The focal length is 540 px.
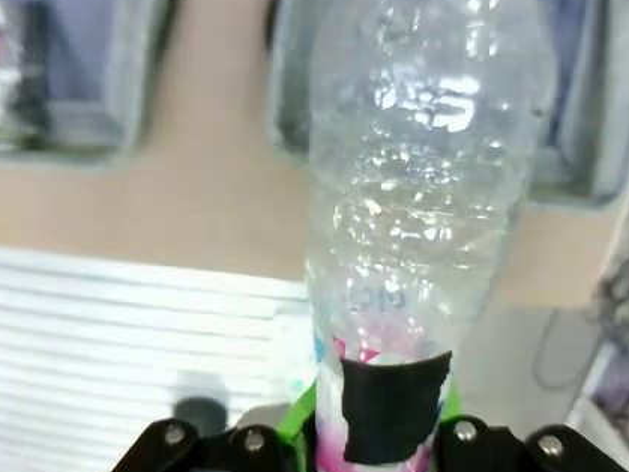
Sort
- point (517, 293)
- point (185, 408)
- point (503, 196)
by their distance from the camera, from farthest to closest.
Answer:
point (185, 408)
point (517, 293)
point (503, 196)

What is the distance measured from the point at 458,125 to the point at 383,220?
0.065 ft

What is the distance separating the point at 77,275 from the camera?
2.033ft

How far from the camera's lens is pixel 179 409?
27.79 inches

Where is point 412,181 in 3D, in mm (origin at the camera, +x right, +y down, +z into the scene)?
(16, -9, 87)

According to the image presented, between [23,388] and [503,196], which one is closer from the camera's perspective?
[503,196]

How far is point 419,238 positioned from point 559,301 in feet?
1.641

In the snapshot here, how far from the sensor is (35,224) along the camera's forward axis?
1.455ft

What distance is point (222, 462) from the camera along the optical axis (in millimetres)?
106

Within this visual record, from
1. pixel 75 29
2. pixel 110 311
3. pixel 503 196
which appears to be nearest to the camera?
pixel 503 196

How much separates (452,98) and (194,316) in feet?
2.002

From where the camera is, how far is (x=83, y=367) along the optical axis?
0.665 metres

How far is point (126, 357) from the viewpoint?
0.667 meters

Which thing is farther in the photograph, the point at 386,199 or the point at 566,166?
the point at 566,166

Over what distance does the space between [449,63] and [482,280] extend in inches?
1.50

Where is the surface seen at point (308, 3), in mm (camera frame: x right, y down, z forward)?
(-6, -172, 386)

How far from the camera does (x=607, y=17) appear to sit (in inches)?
15.10

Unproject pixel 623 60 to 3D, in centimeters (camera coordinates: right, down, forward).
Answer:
(24.6, -14.0, 37.8)

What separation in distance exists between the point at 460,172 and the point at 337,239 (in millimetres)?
24

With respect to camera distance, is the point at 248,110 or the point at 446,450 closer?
the point at 446,450

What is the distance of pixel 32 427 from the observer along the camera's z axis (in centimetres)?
69.6

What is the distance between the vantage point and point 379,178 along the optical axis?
0.089 meters

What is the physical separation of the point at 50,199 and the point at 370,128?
0.421 metres
